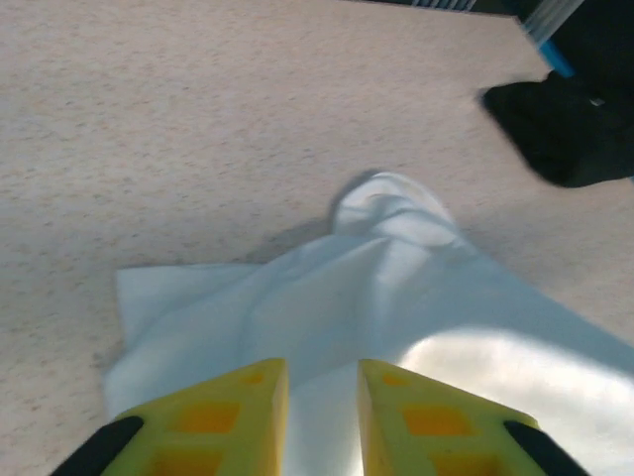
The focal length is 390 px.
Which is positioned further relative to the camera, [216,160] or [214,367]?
[216,160]

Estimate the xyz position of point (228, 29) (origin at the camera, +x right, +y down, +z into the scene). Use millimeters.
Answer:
(-101, -238, 437)

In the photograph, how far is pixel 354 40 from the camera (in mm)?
502

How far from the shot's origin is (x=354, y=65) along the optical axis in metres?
0.477

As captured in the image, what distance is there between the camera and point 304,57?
1.497 feet

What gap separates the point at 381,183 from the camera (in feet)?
1.200

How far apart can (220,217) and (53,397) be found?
0.552ft

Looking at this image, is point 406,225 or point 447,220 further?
point 447,220

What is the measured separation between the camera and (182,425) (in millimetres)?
68

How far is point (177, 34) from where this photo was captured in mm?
410

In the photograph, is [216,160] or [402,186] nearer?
[216,160]

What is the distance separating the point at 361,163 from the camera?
40.6cm

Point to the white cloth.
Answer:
(396, 298)

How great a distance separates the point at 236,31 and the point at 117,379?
38.2cm

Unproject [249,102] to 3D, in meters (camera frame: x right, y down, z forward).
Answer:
(-0.070, -0.139, 0.397)

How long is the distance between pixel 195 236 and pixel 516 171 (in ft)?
1.306

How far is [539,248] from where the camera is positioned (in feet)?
1.419

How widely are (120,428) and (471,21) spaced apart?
74.0 cm
